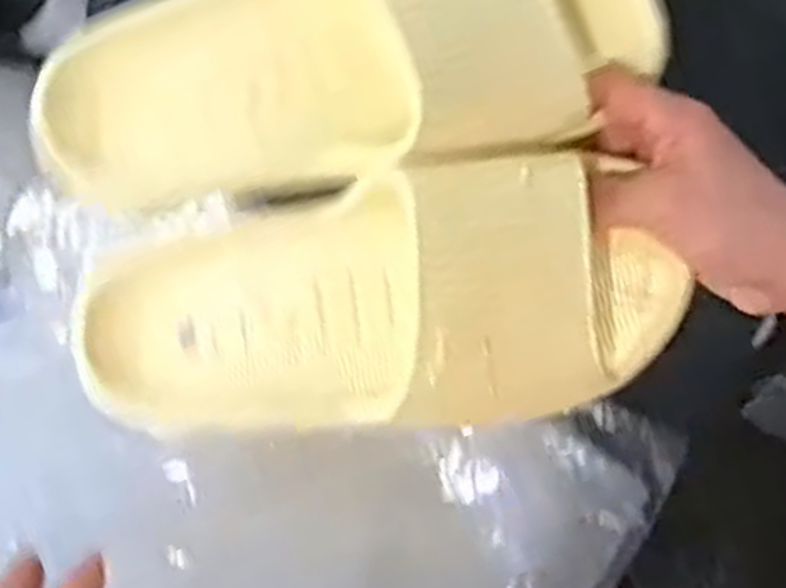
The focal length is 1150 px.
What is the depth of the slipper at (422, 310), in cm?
45.9
